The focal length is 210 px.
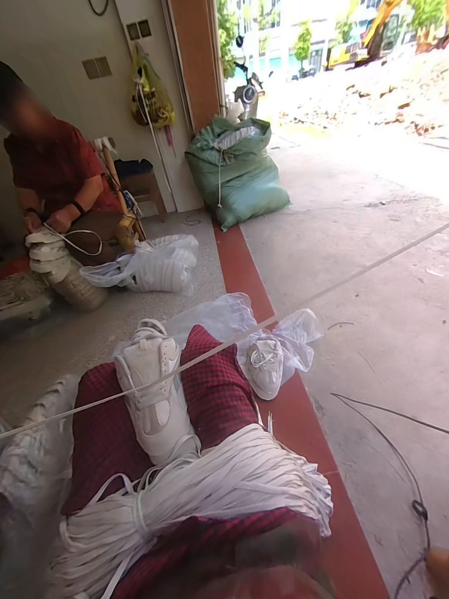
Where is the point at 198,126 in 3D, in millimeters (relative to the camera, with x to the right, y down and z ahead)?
(-190, -1291, 1602)

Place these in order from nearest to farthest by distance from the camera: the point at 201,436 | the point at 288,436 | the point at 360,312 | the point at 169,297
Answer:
the point at 201,436, the point at 288,436, the point at 360,312, the point at 169,297

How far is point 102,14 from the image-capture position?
130.7cm

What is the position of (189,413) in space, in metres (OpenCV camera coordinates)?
(-0.065, 0.212, 0.398)

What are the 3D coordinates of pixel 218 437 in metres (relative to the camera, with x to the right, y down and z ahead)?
(-0.011, 0.235, 0.366)

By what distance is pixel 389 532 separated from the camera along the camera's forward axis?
554 mm

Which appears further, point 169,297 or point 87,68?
point 87,68

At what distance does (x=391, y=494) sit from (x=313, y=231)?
5.032 ft

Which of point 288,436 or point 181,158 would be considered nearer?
point 288,436

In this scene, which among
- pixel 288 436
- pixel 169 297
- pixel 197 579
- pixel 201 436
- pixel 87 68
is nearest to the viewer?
pixel 197 579

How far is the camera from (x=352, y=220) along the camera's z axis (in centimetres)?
176.9

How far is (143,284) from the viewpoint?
4.184 ft

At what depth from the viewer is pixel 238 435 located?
0.36 m

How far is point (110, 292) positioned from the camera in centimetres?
131.1

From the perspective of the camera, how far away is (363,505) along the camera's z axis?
594mm

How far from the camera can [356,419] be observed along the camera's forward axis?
29.10 inches

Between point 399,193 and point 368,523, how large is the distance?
8.410 ft

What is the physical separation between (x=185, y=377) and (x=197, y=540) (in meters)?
0.22

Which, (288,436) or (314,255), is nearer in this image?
(288,436)

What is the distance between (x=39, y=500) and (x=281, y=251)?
151.7cm

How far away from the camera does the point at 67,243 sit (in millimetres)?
1058

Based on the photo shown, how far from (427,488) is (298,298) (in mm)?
803

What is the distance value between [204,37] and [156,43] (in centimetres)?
30.3
